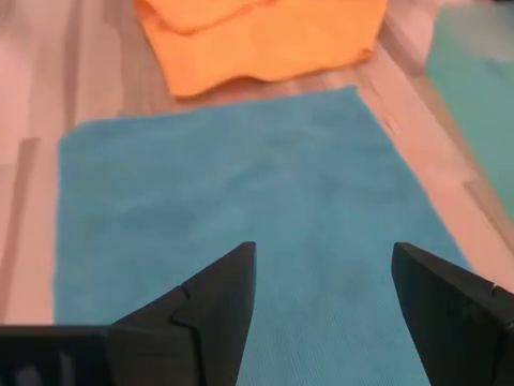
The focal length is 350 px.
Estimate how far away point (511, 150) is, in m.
0.34
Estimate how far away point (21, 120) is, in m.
0.32
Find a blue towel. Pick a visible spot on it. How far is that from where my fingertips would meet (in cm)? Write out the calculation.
Where the fingertips would meet: pixel (325, 254), depth: about 10.9 cm
Blue towel: pixel (281, 173), depth: about 30.5 cm
Ahead = object depth - fingertip depth = 30.5 - 10.9 = 19.6 cm
Right of the fingertips: about -2.0 cm
Down from the fingertips: about -3.8 cm
Straight-line distance = sqrt(ahead^2 + right^2 + down^2) = sqrt(19.6^2 + (-2.0)^2 + (-3.8)^2) = 20.1 cm
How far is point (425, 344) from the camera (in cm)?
8.6
